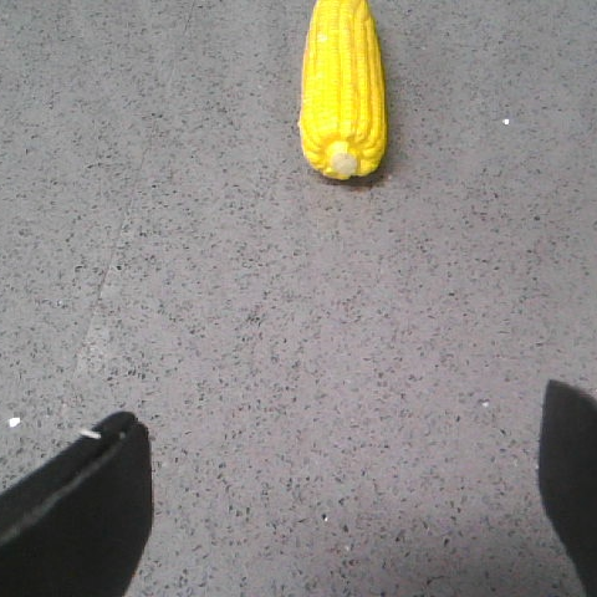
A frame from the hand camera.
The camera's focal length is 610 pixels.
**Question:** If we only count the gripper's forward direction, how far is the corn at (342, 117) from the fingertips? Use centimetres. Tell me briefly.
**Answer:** The gripper's remaining advance to be level with the corn at (342, 117) is 24.9 centimetres.

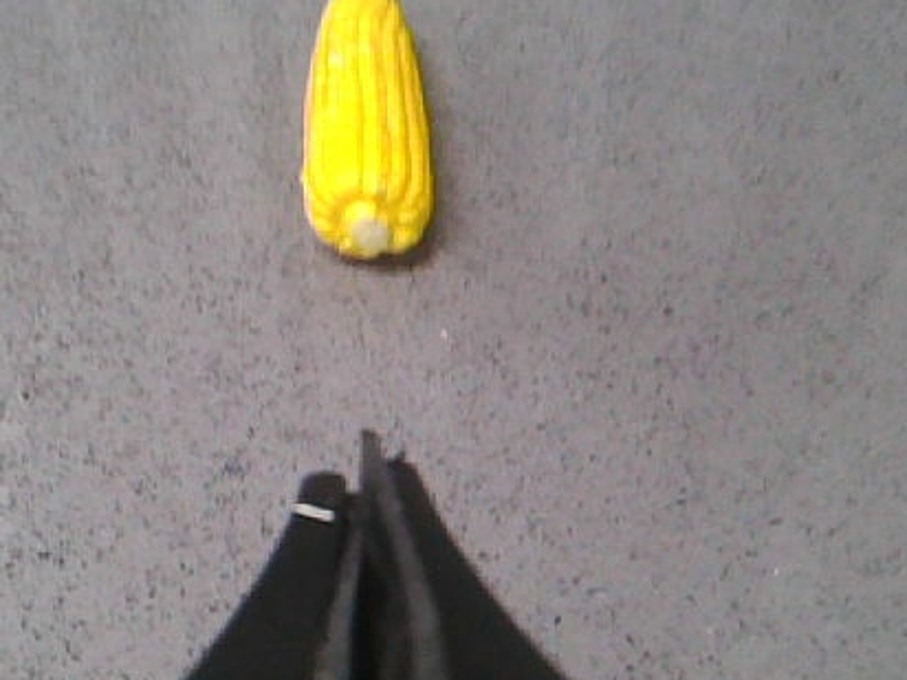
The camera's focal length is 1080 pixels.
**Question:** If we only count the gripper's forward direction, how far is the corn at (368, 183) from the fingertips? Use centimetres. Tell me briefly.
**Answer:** The gripper's remaining advance to be level with the corn at (368, 183) is 28.2 centimetres.

